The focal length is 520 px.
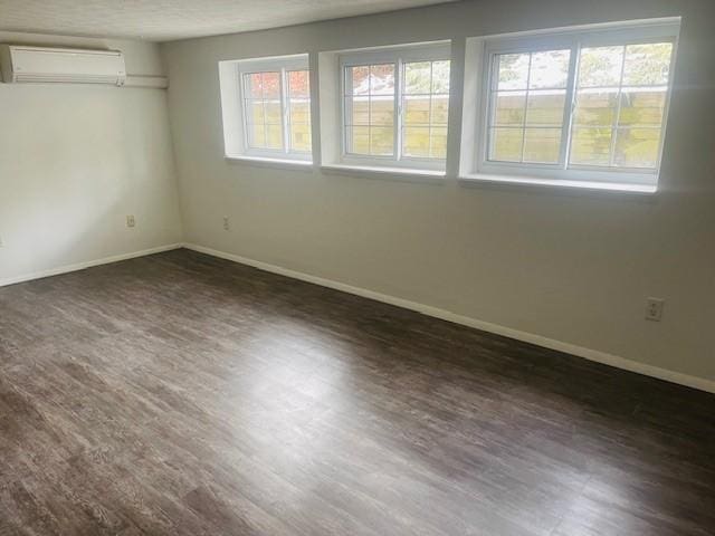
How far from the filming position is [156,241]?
551 cm

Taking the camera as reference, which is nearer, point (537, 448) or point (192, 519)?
point (192, 519)

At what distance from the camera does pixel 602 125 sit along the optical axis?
117 inches

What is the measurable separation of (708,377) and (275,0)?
3162 mm

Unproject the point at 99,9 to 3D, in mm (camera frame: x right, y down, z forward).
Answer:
(-1603, -1610, 3234)

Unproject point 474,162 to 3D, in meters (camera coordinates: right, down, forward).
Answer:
(0.78, -0.71, 3.48)

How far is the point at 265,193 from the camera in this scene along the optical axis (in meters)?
4.66

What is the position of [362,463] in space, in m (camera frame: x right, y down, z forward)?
(0.02, 0.82, 2.17)

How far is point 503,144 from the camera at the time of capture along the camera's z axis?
3375mm

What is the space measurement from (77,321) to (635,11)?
12.8 feet

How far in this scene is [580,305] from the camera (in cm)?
306

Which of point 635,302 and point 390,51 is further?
point 390,51

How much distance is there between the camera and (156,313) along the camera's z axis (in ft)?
12.6

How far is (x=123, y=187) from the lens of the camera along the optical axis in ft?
16.8

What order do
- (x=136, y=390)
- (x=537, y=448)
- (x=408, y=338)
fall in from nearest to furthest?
(x=537, y=448) → (x=136, y=390) → (x=408, y=338)

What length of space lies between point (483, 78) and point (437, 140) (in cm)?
53

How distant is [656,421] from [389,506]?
1407 mm

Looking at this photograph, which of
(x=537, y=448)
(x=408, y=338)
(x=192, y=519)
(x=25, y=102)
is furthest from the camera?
(x=25, y=102)

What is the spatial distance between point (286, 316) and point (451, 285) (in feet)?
3.94

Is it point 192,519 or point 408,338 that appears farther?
point 408,338

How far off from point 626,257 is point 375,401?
1.58 meters

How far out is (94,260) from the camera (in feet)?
16.6

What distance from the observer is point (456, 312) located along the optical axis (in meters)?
3.64
